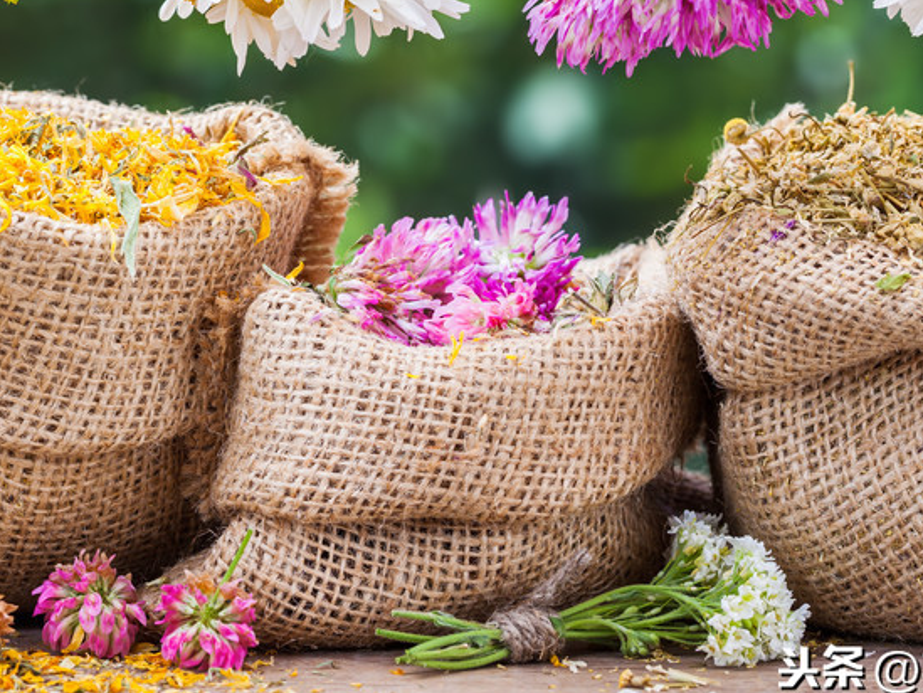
At its longest, the middle burlap sack at pixel column 448, row 461 measures roughly 0.12 m.
